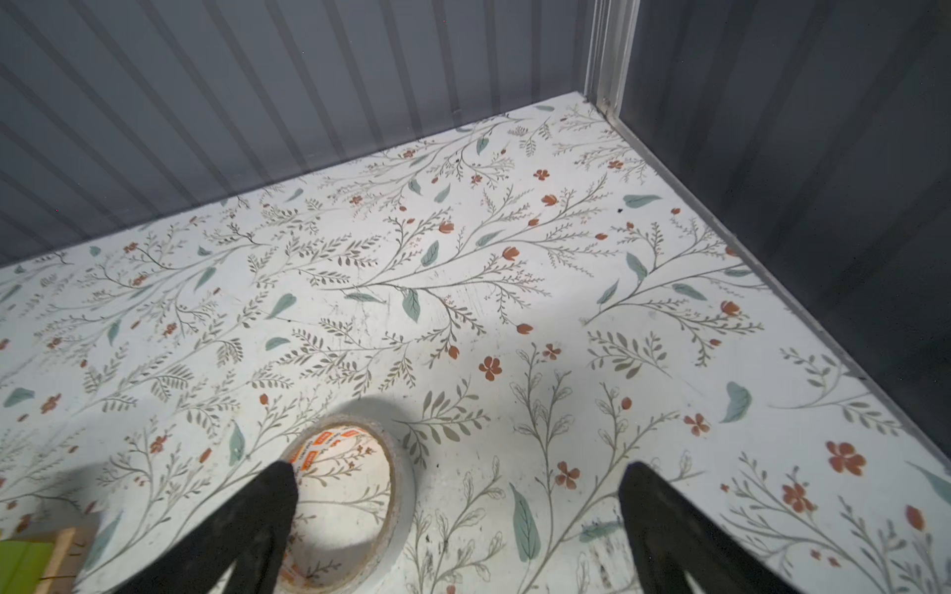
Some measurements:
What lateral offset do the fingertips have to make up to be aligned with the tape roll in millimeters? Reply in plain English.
Maybe 74 mm left.

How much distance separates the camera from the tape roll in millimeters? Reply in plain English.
About 231 mm.

